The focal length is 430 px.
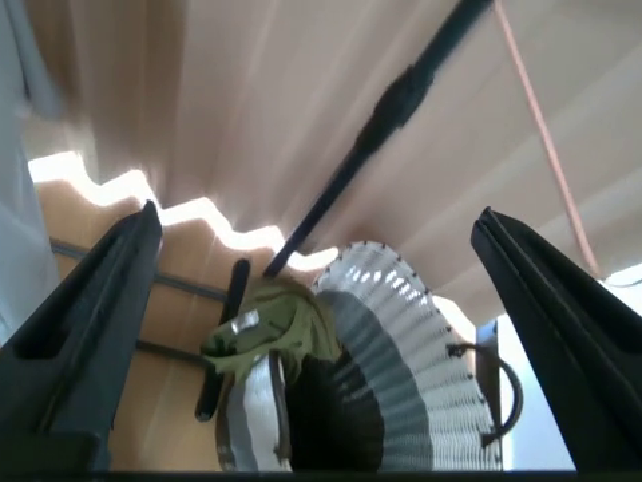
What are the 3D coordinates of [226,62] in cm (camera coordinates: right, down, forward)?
(-14.0, -26.3, 63.1)

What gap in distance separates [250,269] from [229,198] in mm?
195

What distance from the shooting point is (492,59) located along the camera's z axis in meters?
0.602

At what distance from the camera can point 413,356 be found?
76.5 cm

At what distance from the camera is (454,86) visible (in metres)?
0.645

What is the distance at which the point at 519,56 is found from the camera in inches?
23.41

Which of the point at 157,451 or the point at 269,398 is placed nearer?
the point at 269,398

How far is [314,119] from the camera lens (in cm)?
71.0

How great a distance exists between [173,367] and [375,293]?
48.6 cm

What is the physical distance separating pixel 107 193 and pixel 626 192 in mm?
1048

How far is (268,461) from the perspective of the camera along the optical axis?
57.2 centimetres

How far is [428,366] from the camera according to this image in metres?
0.749

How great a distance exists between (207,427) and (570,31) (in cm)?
93.3

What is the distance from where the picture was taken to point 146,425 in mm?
867

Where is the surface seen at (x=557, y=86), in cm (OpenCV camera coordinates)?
(33.2, -21.8, 63.7)

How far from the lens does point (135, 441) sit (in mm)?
846

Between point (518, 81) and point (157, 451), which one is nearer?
point (518, 81)

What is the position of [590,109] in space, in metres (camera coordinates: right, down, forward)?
(0.396, -0.194, 0.668)

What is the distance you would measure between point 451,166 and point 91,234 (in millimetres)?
783

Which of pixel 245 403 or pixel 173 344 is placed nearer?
pixel 245 403

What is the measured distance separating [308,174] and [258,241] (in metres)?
0.305
